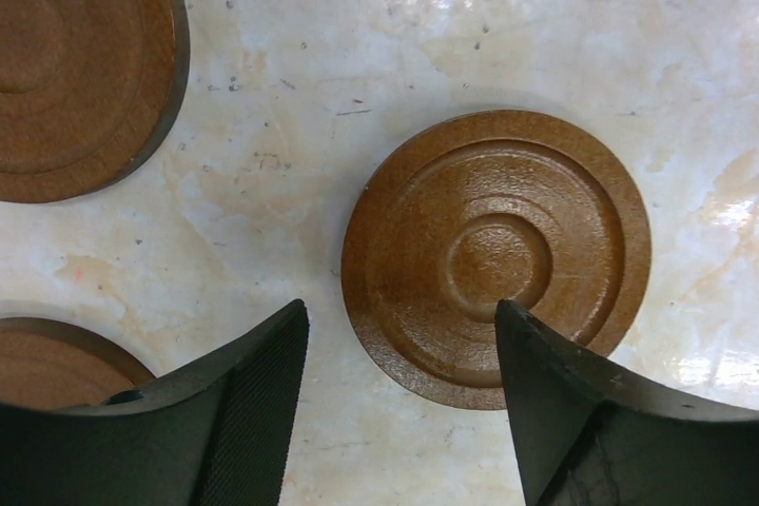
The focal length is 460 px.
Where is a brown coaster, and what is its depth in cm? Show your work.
Pixel: (498, 216)
Endpoints: (353, 326), (633, 182)
Span in the image = √((633 − 353)² + (326 − 182)²) = 315 px
Real span ≈ 10.9 cm
Depth = focal length × real span / span in the image = 460 × 10.9 / 315 = 15.9 cm
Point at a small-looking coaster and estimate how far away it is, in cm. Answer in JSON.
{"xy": [32, 363], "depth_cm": 16.6}
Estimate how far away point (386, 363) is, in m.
0.171
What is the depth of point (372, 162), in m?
0.159
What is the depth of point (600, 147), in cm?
15.0
